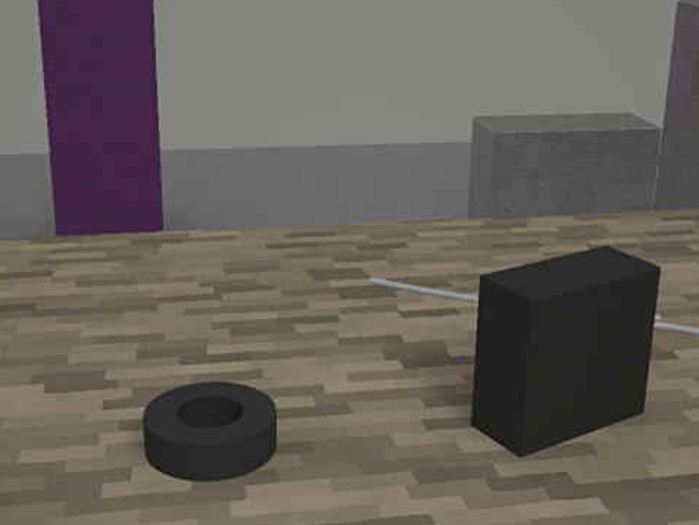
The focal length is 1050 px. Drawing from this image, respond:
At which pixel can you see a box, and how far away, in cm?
(562,347), 49.8 cm

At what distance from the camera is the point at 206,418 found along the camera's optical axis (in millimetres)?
525

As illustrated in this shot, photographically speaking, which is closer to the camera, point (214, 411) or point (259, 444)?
point (259, 444)

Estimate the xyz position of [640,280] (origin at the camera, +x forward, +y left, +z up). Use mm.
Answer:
(515, -144, -9)

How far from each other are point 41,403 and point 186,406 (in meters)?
0.09

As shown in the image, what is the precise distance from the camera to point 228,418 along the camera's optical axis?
1.718 feet

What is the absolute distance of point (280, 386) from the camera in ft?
1.88

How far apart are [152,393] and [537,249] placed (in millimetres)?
348

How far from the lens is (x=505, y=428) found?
1.675 feet

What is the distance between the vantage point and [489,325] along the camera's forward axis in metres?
0.51

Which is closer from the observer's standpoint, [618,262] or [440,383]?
[618,262]

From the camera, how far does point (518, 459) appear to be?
505 mm

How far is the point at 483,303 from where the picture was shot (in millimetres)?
508

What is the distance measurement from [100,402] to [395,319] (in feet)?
0.65

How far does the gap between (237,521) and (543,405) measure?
156mm

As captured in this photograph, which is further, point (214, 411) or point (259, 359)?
point (259, 359)

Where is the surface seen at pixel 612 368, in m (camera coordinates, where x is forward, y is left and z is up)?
(0.524, -0.132, -0.053)

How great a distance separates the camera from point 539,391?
1.635 feet
